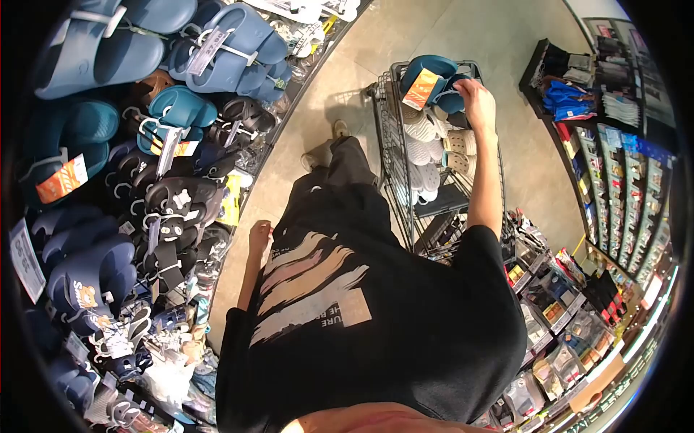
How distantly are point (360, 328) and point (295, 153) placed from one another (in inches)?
53.30

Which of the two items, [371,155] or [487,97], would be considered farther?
[371,155]

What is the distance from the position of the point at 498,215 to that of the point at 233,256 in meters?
1.749

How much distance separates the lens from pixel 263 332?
0.784 feet

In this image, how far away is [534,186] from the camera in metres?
1.665

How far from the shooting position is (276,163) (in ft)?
4.646

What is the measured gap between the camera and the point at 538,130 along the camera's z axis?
1.463 meters

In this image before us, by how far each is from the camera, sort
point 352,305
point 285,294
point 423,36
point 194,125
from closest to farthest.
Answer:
point 352,305 < point 285,294 < point 194,125 < point 423,36

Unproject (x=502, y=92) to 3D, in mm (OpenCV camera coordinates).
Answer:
(1258, -966, 1300)

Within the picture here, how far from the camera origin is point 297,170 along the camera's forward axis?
4.713 ft

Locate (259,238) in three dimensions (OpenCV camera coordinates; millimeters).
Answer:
(-275, 87, 643)

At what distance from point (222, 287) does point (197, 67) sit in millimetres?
2005

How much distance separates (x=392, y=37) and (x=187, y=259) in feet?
5.552

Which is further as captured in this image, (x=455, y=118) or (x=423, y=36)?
(x=423, y=36)

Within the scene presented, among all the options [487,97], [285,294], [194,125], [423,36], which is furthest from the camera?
[423,36]

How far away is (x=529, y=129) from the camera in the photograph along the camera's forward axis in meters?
1.472

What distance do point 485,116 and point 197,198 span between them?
82.6cm

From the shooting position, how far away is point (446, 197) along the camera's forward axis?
0.944m

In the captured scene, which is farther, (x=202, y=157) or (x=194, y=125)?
(x=202, y=157)

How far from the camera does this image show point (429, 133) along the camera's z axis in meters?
0.801

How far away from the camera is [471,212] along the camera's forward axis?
16.28 inches

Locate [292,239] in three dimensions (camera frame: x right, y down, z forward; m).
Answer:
(-0.107, 0.056, 0.409)

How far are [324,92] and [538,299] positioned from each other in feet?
5.548
